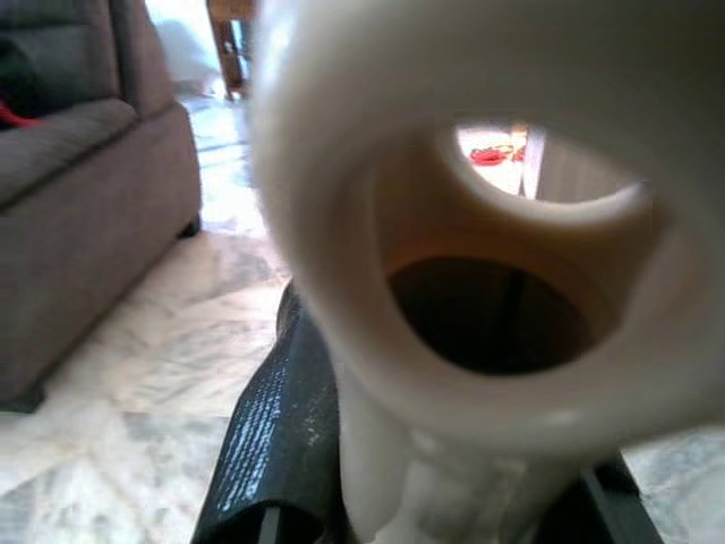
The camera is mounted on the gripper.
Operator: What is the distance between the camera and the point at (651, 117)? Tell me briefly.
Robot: 4.6 centimeters or so.
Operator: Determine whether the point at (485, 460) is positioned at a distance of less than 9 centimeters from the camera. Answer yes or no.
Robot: yes
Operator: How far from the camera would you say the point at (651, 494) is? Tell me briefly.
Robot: Maybe 80.7 centimeters.
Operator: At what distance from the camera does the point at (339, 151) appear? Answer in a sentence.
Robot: It's 4.9 centimeters away.
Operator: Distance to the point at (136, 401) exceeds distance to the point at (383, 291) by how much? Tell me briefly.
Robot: Approximately 97.4 centimeters.
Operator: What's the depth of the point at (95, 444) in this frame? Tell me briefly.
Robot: Around 94.6 centimeters.
